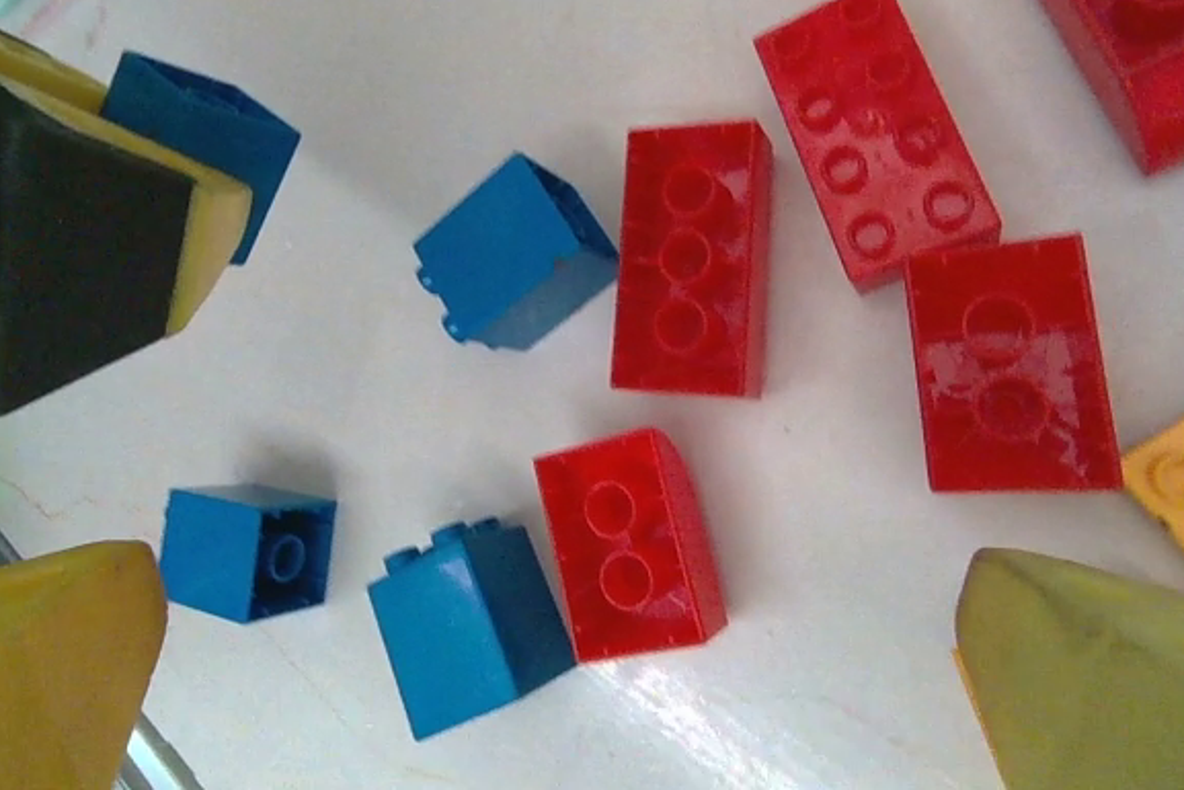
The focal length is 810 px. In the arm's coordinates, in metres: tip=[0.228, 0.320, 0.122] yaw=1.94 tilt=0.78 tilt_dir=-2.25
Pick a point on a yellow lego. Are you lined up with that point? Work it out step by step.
Yellow lego: pixel (1166, 470)
Spot straight below the gripper: (763, 519)
Gap right in the picture ≈ 0.079 m
Gap up in the picture ≈ 0.012 m
Picture right, in the arm's axes = (cos(yaw), sin(yaw)) = (cos(1.94), sin(1.94)) = (-0.361, 0.933)
Picture up, in the arm's axes = (-sin(yaw), cos(yaw)) = (-0.933, -0.361)
Move = gap right × picture right + gap up × picture up = 0.079 × (-0.361, 0.933) + 0.012 × (-0.933, -0.361) = (-0.040, 0.069) m
Target = tip + move = (0.228, 0.320) + (-0.040, 0.069) = (0.188, 0.389) m
Length of the move = √((-0.040)² + 0.069²) = 0.080 m
Lined up (within 0.02 m)? 0.080 ≥ 0.02, so no
